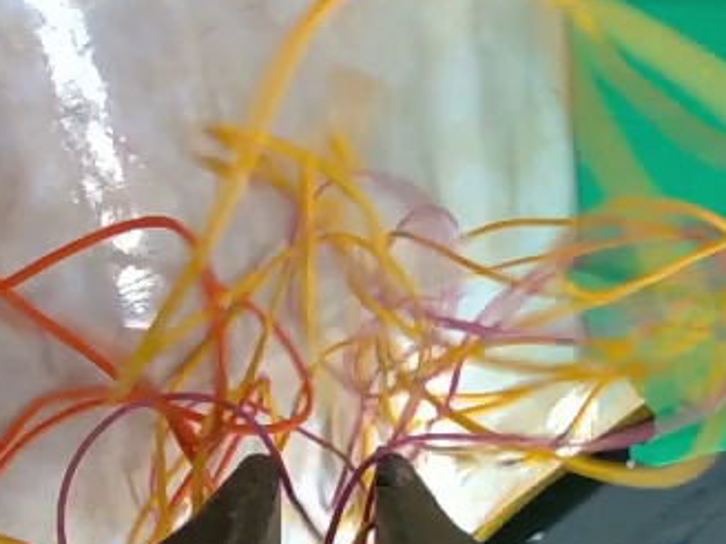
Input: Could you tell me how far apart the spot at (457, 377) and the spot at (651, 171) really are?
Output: The estimated distance from the spot at (651, 171) to the spot at (457, 377) is 0.07 m.
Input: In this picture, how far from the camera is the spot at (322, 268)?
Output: From where the picture was taken, the spot at (322, 268) is about 0.20 m away.
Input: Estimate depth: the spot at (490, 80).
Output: From the lens, the spot at (490, 80) is about 0.23 m away.
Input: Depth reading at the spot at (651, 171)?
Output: The camera sees the spot at (651, 171) at a depth of 0.23 m.
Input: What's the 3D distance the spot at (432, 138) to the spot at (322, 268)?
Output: The estimated distance from the spot at (322, 268) to the spot at (432, 138) is 0.04 m.
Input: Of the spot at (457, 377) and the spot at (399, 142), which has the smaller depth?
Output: When the spot at (457, 377) and the spot at (399, 142) are compared by distance to the camera, the closer is the spot at (399, 142).
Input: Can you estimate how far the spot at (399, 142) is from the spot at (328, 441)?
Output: In the real scene, the spot at (328, 441) and the spot at (399, 142) are separated by 0.08 m, point to point.
